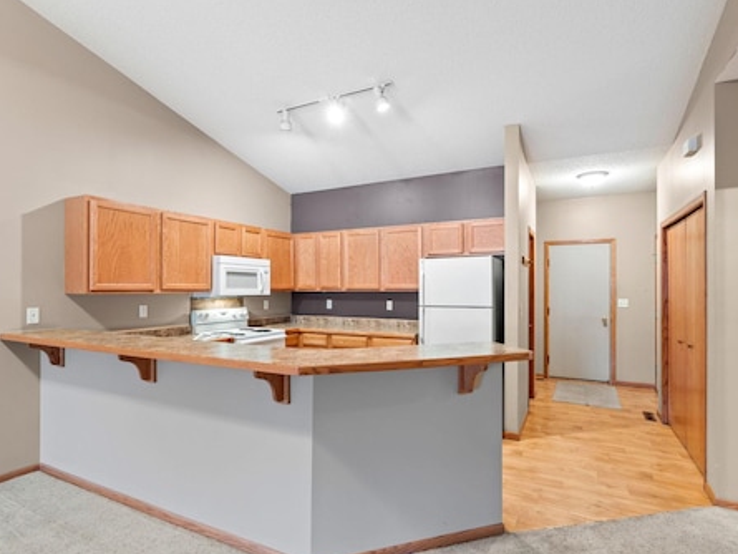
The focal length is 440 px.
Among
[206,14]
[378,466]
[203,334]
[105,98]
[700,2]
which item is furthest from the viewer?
[203,334]

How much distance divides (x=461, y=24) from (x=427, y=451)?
2710 millimetres

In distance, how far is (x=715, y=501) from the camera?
273 cm

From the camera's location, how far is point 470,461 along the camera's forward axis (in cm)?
233

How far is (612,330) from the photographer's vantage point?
610cm

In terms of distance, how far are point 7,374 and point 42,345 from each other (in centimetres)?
37

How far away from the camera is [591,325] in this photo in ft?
20.5

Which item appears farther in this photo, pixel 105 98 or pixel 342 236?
pixel 342 236

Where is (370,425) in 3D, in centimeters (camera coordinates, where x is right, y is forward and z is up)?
(1, 211, -72)

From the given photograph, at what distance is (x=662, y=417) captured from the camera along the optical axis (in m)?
4.46

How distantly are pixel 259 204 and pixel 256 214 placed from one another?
145 millimetres

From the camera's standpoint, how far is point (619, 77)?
3.29 meters

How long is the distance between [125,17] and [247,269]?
245cm

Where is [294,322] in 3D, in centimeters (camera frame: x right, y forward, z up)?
(-101, 589, -62)

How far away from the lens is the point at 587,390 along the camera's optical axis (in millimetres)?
5711

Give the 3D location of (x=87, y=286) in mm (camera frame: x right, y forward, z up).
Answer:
(-2187, 3378, -72)

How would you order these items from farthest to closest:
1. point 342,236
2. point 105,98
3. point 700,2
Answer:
1. point 342,236
2. point 105,98
3. point 700,2

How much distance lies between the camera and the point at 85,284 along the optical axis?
133 inches

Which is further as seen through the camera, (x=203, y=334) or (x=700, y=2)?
(x=203, y=334)

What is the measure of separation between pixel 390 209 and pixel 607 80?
8.83 feet

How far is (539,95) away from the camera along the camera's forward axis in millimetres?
3571

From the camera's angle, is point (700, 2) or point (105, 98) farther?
point (105, 98)

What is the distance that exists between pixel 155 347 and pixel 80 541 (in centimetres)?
113
